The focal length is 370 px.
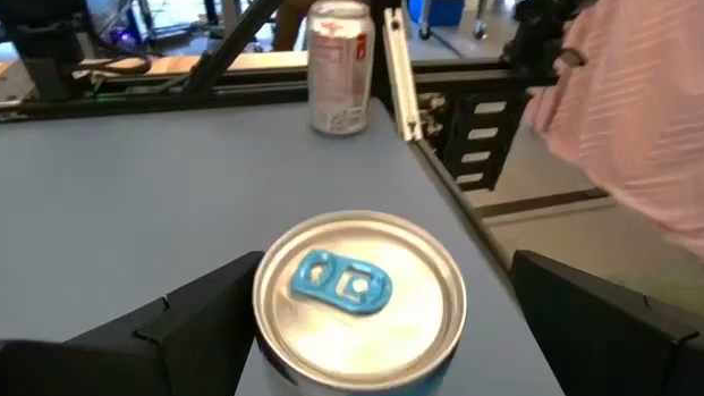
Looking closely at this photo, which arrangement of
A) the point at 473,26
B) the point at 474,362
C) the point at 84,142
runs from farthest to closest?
the point at 473,26
the point at 84,142
the point at 474,362

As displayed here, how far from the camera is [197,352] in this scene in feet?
0.226

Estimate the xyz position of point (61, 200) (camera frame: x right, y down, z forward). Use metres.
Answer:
(-0.242, 0.002, 0.305)

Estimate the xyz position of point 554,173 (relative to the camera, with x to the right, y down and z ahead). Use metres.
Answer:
(1.083, -0.133, 1.936)

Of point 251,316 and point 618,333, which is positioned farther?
point 251,316

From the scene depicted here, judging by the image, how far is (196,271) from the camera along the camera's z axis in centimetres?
25.3

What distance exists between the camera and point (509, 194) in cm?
176.5

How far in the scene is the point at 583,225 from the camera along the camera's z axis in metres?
1.594

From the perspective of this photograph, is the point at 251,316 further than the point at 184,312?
Yes

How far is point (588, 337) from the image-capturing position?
0.075m

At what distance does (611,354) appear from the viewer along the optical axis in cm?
6.9

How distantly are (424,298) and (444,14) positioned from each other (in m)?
3.621

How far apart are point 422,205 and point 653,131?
169.3 cm

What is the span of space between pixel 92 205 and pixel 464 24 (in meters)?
3.637

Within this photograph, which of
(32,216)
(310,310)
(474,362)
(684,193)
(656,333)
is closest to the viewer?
(656,333)

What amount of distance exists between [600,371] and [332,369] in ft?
0.178

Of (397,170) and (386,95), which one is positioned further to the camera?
(386,95)

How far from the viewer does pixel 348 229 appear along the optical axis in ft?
0.342

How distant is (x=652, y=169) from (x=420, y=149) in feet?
5.326

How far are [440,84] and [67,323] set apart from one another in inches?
18.63

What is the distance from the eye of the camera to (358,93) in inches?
15.01

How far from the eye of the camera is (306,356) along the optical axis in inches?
3.09

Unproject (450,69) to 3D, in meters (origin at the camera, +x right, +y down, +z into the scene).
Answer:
(0.146, -0.189, 0.543)
